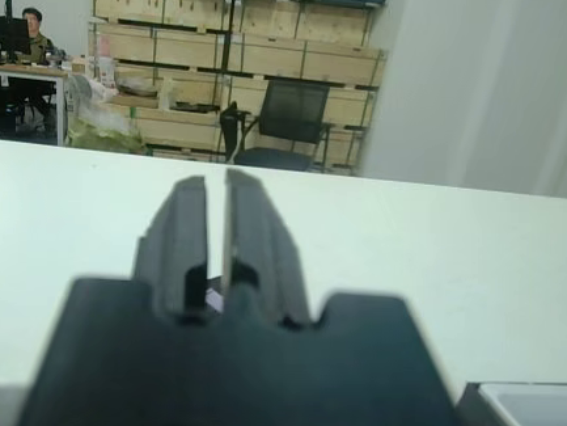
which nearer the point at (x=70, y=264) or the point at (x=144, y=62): the point at (x=70, y=264)
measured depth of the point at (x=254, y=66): 2.90 m
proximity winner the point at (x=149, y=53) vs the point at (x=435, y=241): the point at (x=435, y=241)
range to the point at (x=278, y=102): 2.65 m
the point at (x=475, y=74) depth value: 2.59 m
